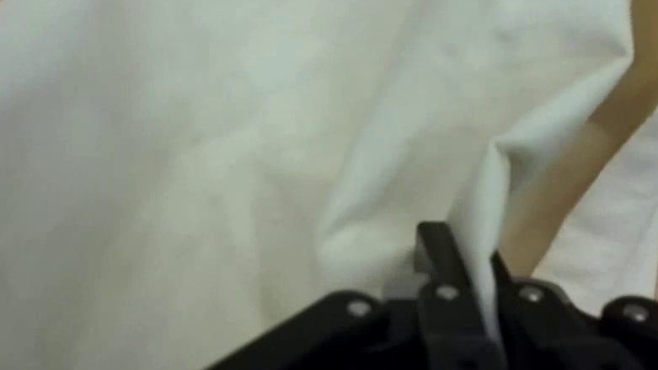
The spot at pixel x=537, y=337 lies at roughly 4.3 inches from the camera.
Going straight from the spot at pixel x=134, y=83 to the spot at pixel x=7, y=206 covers 2.4 inches.
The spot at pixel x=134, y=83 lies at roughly 8.9 inches from the camera.
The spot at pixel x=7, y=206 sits 8.4 inches from the camera.
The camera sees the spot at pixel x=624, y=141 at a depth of 8.8 inches.
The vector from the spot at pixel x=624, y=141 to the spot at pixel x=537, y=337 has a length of 5.6 inches.
